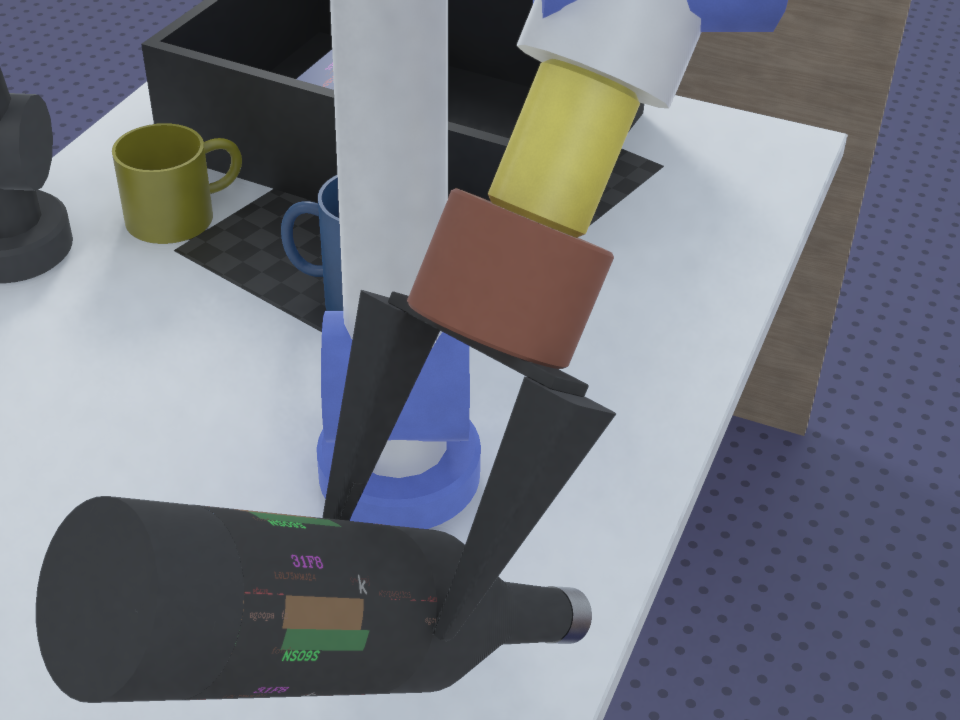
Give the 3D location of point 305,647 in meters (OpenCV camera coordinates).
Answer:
(-0.069, 0.114, 0.543)

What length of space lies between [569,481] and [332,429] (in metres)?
0.20

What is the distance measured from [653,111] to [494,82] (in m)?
0.17

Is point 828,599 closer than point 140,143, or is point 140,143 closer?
point 140,143

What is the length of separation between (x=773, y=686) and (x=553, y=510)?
819mm

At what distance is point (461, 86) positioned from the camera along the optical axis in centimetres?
146.7

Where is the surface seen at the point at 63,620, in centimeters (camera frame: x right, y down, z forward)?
(-15.8, 9.9, 52.0)

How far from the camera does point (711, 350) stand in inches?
45.37

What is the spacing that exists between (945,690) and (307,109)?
3.549ft

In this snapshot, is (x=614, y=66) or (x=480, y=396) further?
(x=480, y=396)

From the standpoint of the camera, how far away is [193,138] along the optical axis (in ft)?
4.11

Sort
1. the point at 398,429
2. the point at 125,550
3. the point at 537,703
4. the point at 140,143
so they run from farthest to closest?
the point at 140,143
the point at 398,429
the point at 537,703
the point at 125,550

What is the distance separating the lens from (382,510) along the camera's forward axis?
97.2 cm

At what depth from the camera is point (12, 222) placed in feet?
3.90

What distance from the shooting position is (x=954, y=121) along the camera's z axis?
274.2 cm

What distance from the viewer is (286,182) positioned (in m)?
1.31

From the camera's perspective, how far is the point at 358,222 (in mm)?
877
